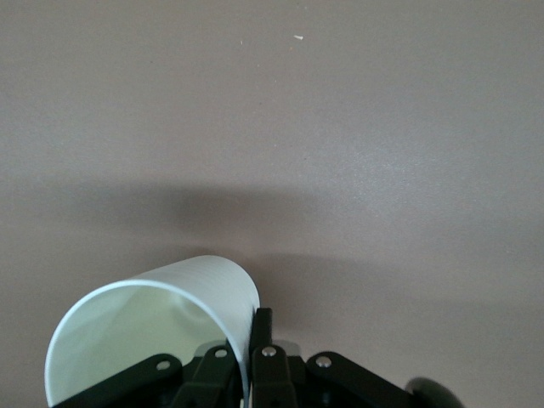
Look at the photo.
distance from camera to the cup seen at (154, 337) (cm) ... 18
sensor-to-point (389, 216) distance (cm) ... 23
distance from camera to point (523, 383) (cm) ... 23
